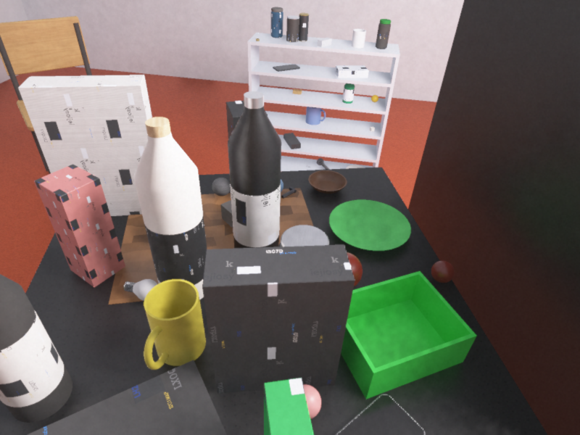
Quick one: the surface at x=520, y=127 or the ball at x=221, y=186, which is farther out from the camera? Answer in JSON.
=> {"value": "ball at x=221, y=186"}
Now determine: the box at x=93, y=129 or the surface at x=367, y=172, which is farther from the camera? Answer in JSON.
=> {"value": "surface at x=367, y=172"}
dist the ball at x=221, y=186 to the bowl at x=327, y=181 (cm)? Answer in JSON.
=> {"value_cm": 26.3}
